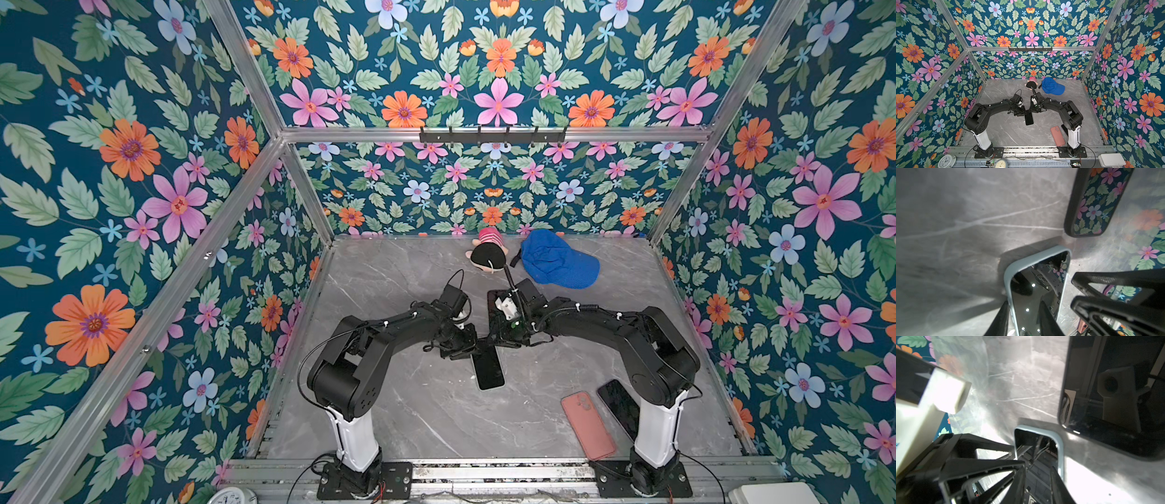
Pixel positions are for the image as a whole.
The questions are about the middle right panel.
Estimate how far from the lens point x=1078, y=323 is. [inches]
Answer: 12.0
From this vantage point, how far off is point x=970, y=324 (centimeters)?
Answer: 8.6
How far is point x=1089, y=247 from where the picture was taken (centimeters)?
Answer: 14.1
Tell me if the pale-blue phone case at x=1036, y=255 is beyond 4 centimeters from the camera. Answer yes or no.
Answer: yes
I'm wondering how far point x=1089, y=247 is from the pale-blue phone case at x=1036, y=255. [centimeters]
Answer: 10.2
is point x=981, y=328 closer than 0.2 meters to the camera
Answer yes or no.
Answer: yes
